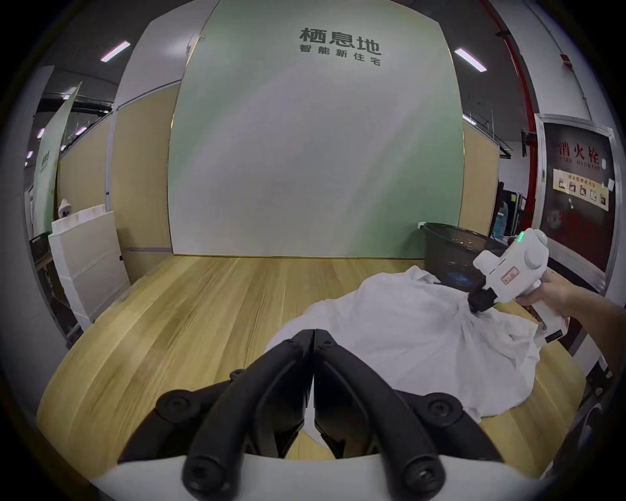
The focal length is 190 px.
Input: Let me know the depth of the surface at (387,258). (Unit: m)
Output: 0.647m.
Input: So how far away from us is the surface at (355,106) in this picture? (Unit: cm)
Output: 47.1cm.
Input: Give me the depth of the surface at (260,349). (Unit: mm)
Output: 262mm.
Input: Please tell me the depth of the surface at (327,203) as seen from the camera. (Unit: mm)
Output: 564mm.
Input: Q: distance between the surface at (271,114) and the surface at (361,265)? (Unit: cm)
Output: 55.9cm.
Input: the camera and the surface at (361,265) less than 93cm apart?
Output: Yes.
